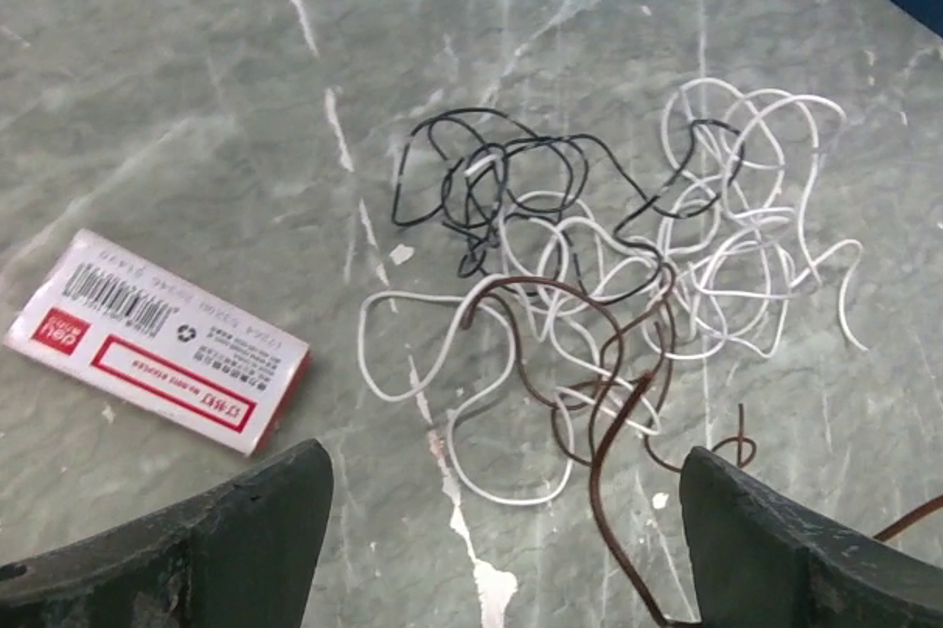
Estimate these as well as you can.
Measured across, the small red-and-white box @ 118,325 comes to 37 millimeters.
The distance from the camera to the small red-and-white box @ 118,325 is 184 millimeters.
